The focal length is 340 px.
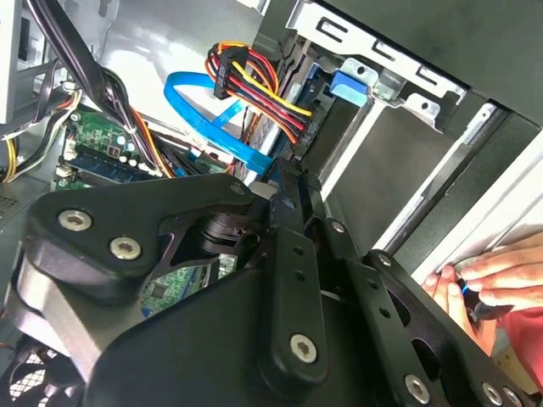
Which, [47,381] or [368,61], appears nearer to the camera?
[368,61]

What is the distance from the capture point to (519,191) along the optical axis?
0.369 m

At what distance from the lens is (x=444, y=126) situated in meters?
0.152

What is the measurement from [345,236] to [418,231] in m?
0.074

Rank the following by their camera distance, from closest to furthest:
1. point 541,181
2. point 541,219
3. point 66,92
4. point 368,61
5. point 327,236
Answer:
point 327,236 → point 368,61 → point 66,92 → point 541,181 → point 541,219

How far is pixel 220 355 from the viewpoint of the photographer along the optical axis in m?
0.062

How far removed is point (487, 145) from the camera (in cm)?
15.0

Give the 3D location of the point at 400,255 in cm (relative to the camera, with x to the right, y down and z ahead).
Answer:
(7.0, 2.9, 18.2)

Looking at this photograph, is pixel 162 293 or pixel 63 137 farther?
pixel 162 293

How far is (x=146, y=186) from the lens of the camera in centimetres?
8.9

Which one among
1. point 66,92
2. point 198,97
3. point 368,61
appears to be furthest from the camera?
point 198,97

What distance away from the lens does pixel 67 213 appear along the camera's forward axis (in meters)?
0.069

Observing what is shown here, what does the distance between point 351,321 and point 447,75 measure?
0.113 m

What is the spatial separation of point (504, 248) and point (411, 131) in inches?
10.67

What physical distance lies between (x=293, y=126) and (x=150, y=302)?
341mm

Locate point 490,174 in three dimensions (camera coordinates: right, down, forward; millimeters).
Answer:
(104, -13, 158)

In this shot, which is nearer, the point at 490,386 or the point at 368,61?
the point at 490,386

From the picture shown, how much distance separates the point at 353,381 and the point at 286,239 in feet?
0.124

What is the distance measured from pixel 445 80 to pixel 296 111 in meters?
0.064

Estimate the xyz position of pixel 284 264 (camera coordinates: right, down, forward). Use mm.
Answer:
(4, 15, 82)

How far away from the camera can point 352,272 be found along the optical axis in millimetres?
94

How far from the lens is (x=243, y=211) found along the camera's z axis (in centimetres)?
10.8

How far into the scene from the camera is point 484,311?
15.35 inches
